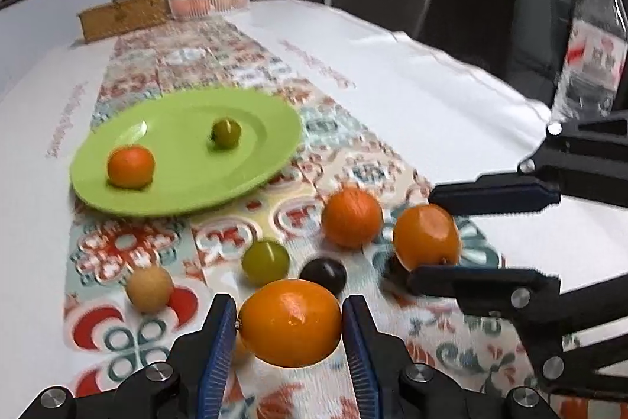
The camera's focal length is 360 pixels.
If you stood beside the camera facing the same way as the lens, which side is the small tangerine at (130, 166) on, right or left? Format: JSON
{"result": "left"}
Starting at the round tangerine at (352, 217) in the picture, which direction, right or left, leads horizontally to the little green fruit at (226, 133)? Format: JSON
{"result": "left"}
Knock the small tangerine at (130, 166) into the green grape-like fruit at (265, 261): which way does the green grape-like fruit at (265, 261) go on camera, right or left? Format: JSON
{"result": "right"}
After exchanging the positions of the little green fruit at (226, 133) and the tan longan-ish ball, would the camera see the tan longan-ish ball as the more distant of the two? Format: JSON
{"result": "yes"}
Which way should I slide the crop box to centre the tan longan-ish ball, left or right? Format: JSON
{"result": "left"}
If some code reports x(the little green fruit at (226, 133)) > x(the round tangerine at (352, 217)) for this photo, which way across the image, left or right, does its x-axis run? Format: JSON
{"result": "left"}
